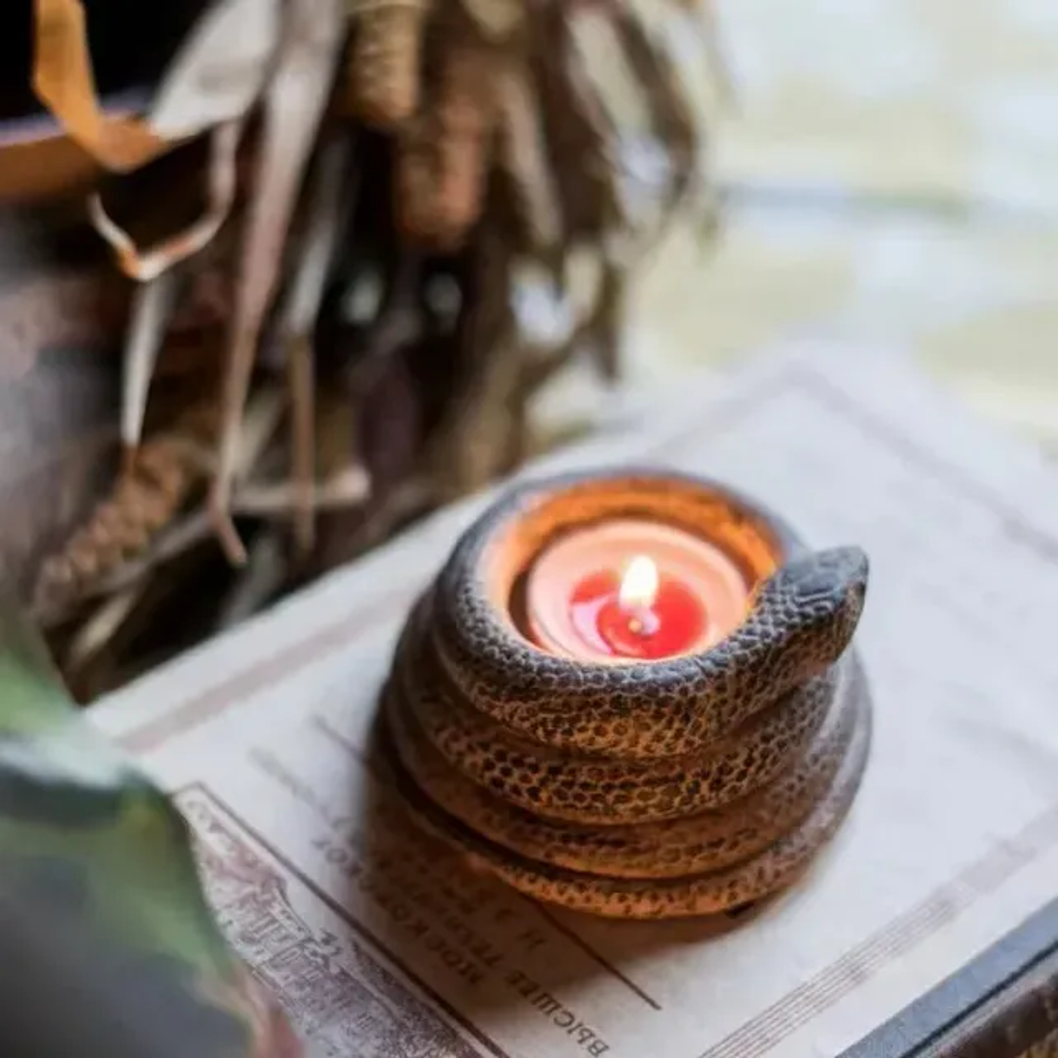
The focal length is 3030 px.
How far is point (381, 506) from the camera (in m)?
0.647
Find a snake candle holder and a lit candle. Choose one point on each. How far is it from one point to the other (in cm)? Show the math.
Snake candle holder: pixel (633, 695), depth ~ 49.1 cm
Lit candle: pixel (633, 594), depth ~ 52.5 cm
Difference across the image ~ 1.6 cm
Depth difference = 52.5 - 49.1 = 3.4 cm
Distance = sqrt(difference across the image**2 + depth difference**2) = sqrt(1.6**2 + 3.4**2) = 3.8 cm
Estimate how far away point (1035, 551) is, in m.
0.593
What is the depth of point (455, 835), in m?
0.519
